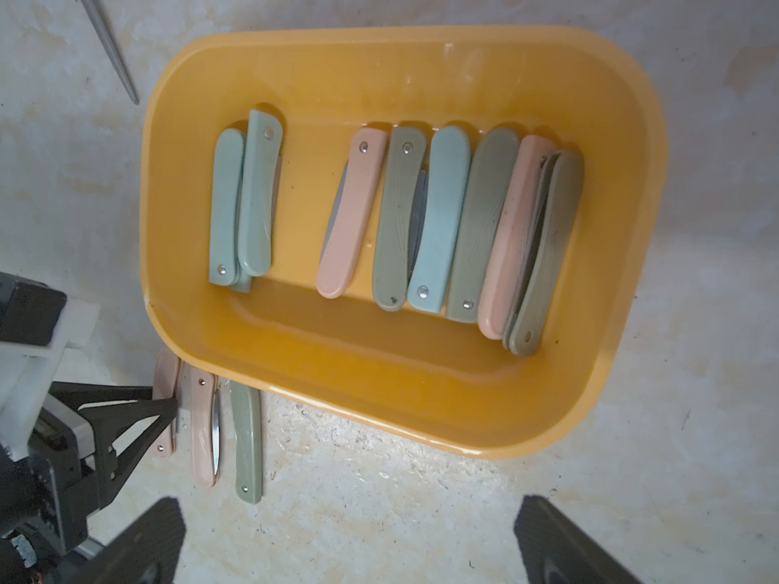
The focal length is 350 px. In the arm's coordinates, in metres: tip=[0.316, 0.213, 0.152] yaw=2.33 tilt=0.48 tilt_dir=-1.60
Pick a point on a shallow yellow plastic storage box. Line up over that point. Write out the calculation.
Shallow yellow plastic storage box: at (406, 370)
Spot straight below the gripper: (428, 359)
Offset right in the image ≈ -0.013 m
Offset up in the image ≈ -0.007 m
Image right, in the arm's axes = (cos(yaw), sin(yaw)) = (cos(2.33), sin(2.33)) = (-0.688, 0.725)
Image up, in the arm's axes = (-sin(yaw), cos(yaw)) = (-0.725, -0.688)
Move = offset right · image right + offset up · image up = -0.013 · (-0.688, 0.725) + (-0.007) · (-0.725, -0.688) = (0.014, -0.005) m
Target = tip + move = (0.316, 0.213) + (0.014, -0.005) = (0.330, 0.208) m
Distance to move = √(0.014² + (-0.005)²) = 0.015 m
Already lined up (within 0.02 m)? 0.015 < 0.02, so yes
